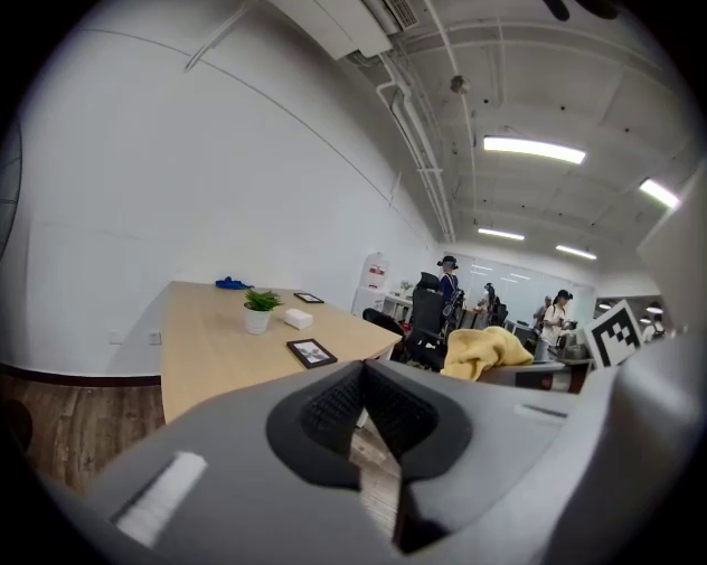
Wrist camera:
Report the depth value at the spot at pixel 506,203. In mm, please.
Roughly 3325 millimetres.

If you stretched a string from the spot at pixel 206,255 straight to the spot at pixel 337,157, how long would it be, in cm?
Estimated: 145 centimetres.

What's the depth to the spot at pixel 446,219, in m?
It's roughly 3.79 metres from the lens.

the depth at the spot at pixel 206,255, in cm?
The spot at pixel 206,255 sits about 86 centimetres away.

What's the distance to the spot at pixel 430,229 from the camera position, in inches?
Looks like 176 inches.

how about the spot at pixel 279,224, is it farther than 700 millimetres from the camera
Yes.

